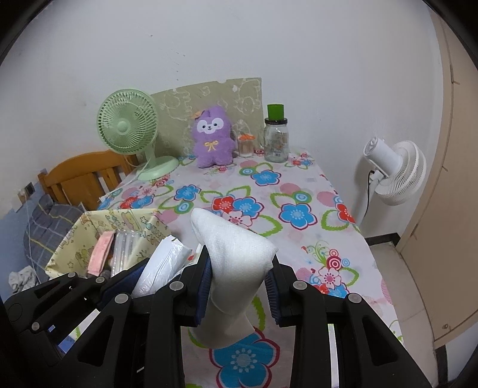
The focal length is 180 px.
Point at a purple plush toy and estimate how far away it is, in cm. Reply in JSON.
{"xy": [214, 146], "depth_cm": 57.9}
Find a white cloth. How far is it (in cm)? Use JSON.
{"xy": [241, 255], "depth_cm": 10.0}
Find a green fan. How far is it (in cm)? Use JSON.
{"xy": [127, 121], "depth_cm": 42.9}
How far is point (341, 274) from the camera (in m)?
0.249
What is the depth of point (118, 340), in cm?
4.1
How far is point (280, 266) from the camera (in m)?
0.097
